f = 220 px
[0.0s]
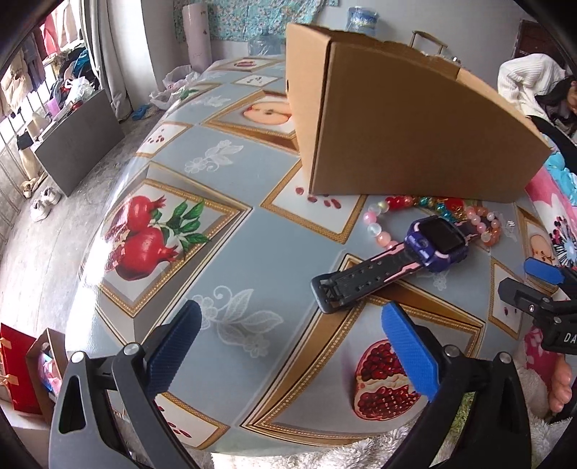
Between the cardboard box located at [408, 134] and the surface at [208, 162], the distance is 190 mm.
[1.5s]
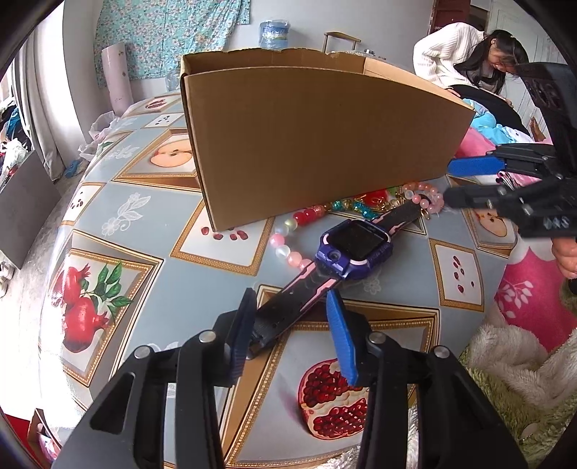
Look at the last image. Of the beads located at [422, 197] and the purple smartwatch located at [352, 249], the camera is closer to the purple smartwatch.
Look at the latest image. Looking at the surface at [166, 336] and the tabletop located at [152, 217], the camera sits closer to the surface at [166, 336].
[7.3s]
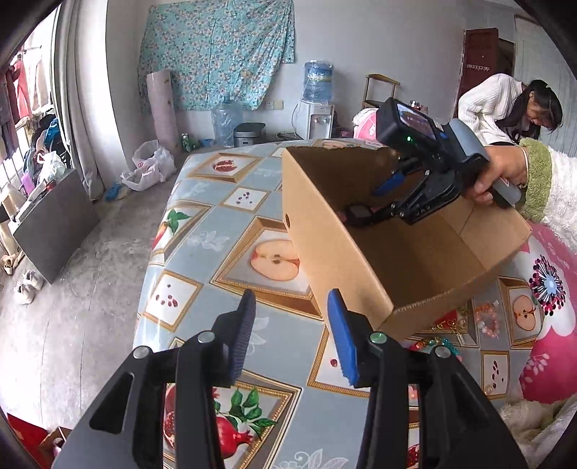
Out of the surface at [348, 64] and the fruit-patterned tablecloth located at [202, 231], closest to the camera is the fruit-patterned tablecloth located at [202, 231].
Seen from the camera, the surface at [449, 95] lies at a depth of 1796 mm.
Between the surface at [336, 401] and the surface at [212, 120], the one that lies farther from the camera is the surface at [212, 120].
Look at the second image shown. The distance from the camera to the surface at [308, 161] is 158 mm.
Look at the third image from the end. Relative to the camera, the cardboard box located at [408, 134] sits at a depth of 126 mm.
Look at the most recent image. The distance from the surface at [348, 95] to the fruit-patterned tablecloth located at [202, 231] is 2137 mm.
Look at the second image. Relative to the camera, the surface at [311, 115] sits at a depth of 125 mm.
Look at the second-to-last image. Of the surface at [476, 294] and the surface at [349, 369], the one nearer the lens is the surface at [349, 369].
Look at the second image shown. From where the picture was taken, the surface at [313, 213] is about 198 mm away.
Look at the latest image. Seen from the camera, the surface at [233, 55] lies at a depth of 1285 mm.
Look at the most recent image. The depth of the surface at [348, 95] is 1741 mm.
